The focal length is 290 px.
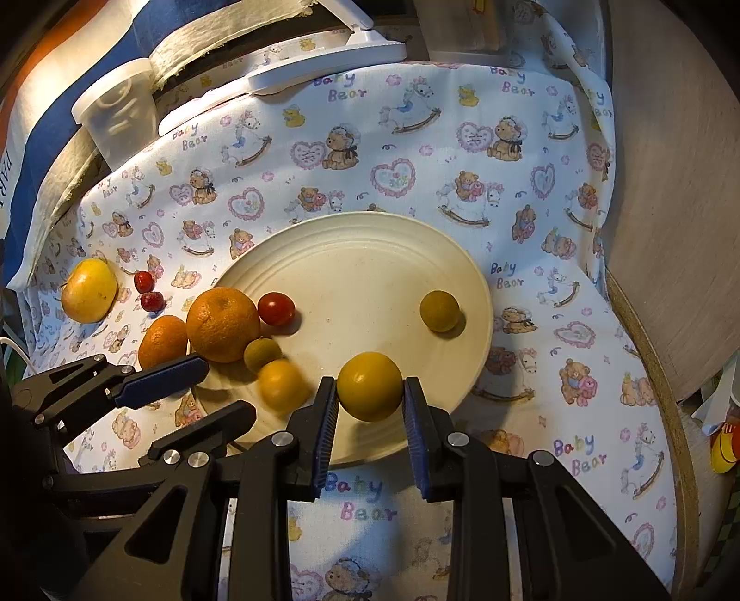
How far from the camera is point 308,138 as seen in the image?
0.612 feet

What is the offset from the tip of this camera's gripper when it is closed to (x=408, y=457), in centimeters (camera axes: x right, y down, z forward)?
(1.8, 3.7, 0.0)

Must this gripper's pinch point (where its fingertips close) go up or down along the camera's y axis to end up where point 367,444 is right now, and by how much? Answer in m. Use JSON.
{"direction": "down", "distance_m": 0.026}

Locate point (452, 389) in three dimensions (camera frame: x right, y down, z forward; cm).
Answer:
(3.9, 3.7, 12.8)

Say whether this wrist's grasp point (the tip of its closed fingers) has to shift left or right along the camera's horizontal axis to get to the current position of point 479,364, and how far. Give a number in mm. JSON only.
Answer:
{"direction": "right", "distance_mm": 51}

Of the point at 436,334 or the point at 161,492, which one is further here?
the point at 436,334

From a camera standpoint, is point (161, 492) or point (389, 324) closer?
point (161, 492)

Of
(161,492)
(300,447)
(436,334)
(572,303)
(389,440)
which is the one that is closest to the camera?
(161,492)

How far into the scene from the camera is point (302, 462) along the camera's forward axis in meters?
0.073

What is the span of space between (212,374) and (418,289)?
0.149 m

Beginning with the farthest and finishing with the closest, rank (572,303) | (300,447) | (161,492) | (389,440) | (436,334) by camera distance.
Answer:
(572,303), (436,334), (389,440), (300,447), (161,492)

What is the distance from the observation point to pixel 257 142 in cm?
18.4

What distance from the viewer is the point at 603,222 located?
0.169 metres

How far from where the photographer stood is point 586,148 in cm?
16.6

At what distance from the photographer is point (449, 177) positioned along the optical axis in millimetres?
199

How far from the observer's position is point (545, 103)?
0.147 metres

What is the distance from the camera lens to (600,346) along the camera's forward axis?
155 millimetres

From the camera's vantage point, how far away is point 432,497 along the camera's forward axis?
0.066 m

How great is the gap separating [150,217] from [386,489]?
12.81 inches

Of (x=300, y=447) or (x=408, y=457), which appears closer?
(x=300, y=447)

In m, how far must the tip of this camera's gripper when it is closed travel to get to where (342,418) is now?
0.029

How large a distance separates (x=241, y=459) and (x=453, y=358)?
118 mm

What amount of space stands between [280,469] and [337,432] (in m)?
0.072

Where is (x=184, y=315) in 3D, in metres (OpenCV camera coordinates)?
(-0.173, 0.004, 0.225)

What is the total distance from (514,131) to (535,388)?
0.187 metres

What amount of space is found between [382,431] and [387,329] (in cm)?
6.6

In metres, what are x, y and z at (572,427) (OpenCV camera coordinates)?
(0.120, 0.069, 0.127)
